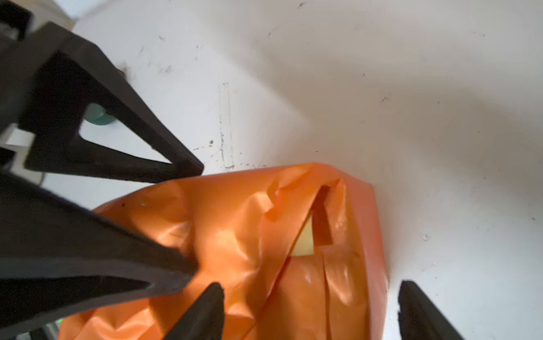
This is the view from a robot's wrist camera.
Query: Estimate how far the surface at [222, 307] lies from the surface at [189, 227] in the physical scene. Give it in centimeters. Reply in plain English.
Result: Just about 5.0 cm.
Query: Tell which is farther away: the surface at [448, 251] or the surface at [307, 337]. Reply in plain English.
Result: The surface at [448, 251] sits farther back.
Query: What depth does the camera see the surface at [271, 308] at in centimeters? Reply in plain English.
Result: Around 11.1 cm.
